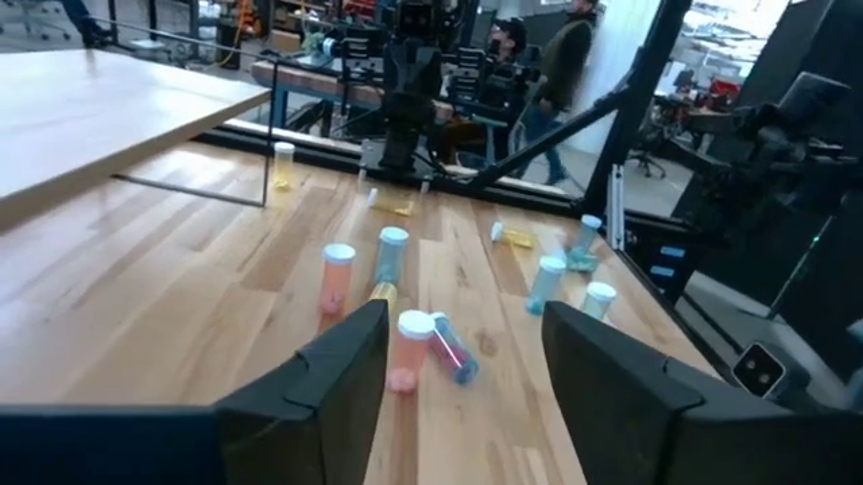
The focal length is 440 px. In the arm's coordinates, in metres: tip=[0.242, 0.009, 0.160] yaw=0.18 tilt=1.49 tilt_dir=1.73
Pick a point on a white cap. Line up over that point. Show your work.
White cap: at (414, 321)
Spot straight below the gripper: below the image
Error right in the image ~ 0.000 m
Error up in the image ~ 0.164 m
Image right, in the arm's axes = (cos(yaw), sin(yaw)) = (cos(0.18), sin(0.18)) = (0.984, 0.179)
Image up, in the arm's axes = (-sin(yaw), cos(yaw)) = (-0.179, 0.984)
Move = error right * image right + error up * image up = 0.000 * (0.984, 0.179) + 0.164 * (-0.179, 0.984) = (-0.029, 0.161) m
New position = tip + move = (0.242, 0.009) + (-0.029, 0.161) = (0.213, 0.170) m
Length of the move = sqrt((-0.029)**2 + 0.161**2) = 0.164 m
Lined up to begin with (within 0.02 m)? 0.164 >= 0.02, so no
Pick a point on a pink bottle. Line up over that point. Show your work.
Pink bottle: at (340, 253)
Spot straight below the gripper: below the image
Error right in the image ~ -0.067 m
Error up in the image ~ 0.237 m
Image right, in the arm's axes = (cos(yaw), sin(yaw)) = (cos(0.18), sin(0.18)) = (0.984, 0.179)
Image up, in the arm's axes = (-sin(yaw), cos(yaw)) = (-0.179, 0.984)
Move = error right * image right + error up * image up = -0.067 * (0.984, 0.179) + 0.237 * (-0.179, 0.984) = (-0.108, 0.221) m
New position = tip + move = (0.242, 0.009) + (-0.108, 0.221) = (0.134, 0.230) m
Length of the move = sqrt((-0.108)**2 + 0.221**2) = 0.246 m
Lined up to begin with (within 0.02 m)? 0.246 >= 0.02, so no
